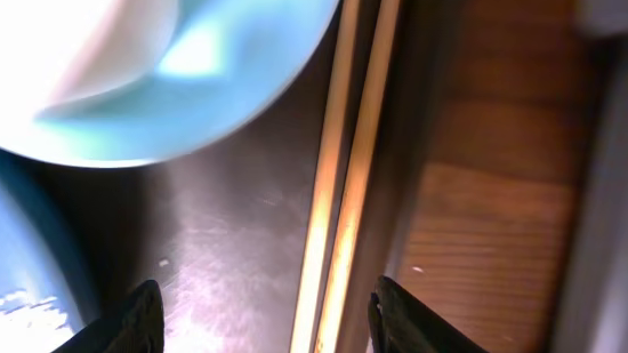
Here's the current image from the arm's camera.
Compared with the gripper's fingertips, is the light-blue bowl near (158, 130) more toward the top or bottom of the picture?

top

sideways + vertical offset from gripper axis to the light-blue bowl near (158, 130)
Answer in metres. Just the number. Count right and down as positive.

[-0.027, -0.041]

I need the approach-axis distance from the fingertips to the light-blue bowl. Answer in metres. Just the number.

0.023

